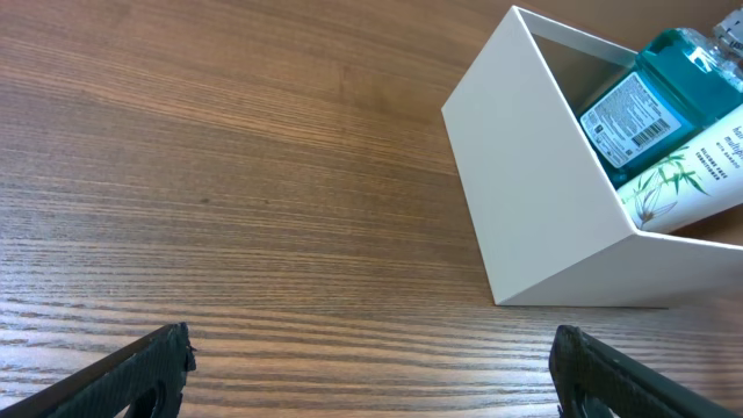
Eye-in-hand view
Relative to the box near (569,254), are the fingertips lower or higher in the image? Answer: lower
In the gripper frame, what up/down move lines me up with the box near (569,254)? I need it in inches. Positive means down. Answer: +1.4
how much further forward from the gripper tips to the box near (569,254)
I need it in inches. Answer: 3.7
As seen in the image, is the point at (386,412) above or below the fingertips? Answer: below
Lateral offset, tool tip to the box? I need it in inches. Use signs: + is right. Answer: +4.1
